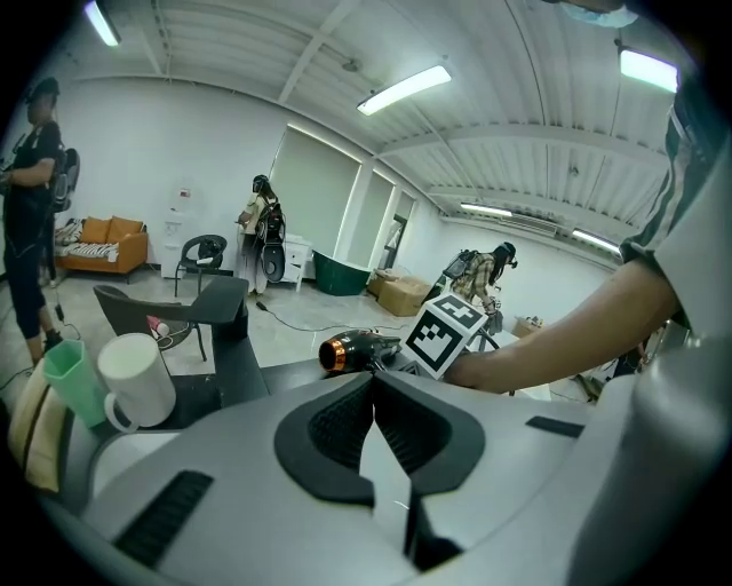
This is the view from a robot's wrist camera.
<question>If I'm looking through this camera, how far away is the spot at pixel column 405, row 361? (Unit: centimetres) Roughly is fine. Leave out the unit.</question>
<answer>45</answer>
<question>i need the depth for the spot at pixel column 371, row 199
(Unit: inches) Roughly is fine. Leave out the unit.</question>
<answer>133</answer>
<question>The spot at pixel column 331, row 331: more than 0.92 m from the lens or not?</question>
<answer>yes</answer>
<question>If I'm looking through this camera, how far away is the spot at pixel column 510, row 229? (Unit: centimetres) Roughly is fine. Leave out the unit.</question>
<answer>332</answer>
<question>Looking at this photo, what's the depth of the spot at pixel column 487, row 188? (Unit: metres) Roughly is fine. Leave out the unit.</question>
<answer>2.70</answer>
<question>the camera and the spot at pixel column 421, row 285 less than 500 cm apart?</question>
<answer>yes</answer>
